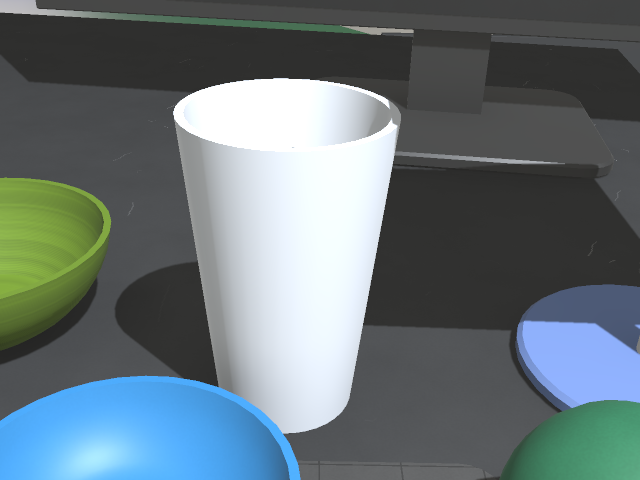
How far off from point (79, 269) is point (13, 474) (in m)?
0.09

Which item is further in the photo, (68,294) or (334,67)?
(334,67)

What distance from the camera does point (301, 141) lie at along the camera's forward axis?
27.6cm

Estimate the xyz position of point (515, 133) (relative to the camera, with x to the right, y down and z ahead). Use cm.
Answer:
(13.7, -7.5, 52.8)

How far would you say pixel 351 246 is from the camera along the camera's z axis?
0.768 ft

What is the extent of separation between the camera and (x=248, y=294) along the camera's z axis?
0.779 ft

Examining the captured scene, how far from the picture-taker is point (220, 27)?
83.7cm

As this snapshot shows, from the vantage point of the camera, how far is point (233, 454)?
0.784 feet

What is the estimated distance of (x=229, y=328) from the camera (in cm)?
25.1

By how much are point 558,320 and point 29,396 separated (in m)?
0.22

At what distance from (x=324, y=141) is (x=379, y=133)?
54 mm

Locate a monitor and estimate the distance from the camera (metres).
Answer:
(451, 74), 0.552 metres

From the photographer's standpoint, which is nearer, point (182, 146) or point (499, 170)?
point (182, 146)

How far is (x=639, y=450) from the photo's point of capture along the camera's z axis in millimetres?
173

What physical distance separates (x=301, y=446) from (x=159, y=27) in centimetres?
66.4

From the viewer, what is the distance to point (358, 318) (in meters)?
0.26

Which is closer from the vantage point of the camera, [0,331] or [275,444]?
[275,444]

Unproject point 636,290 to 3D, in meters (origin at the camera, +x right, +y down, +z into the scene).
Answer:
(0.146, 0.023, 0.348)
